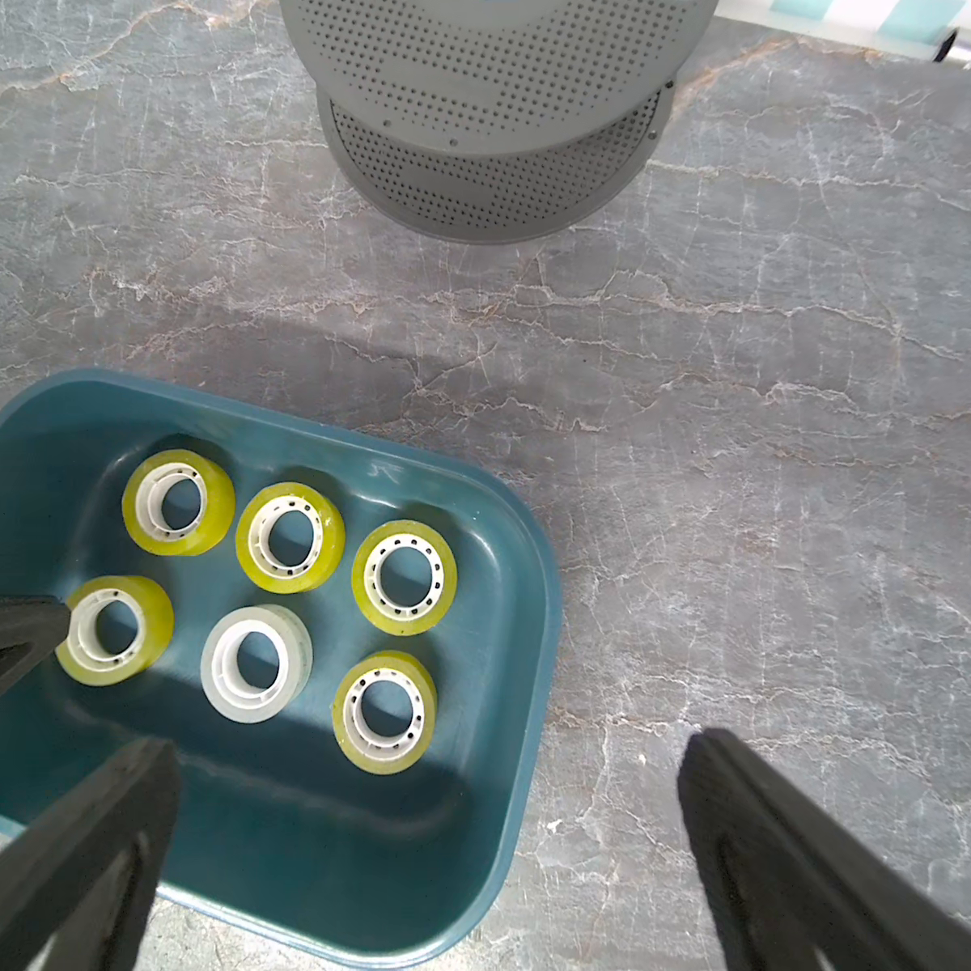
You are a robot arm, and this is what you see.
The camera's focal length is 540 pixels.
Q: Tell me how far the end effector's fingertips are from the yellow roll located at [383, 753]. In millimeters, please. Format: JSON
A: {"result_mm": 157}
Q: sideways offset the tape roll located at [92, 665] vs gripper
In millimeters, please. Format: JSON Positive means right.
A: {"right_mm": -157}
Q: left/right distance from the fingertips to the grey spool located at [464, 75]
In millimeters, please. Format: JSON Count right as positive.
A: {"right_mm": 13}
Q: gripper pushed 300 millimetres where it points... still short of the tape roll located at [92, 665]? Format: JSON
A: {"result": false}
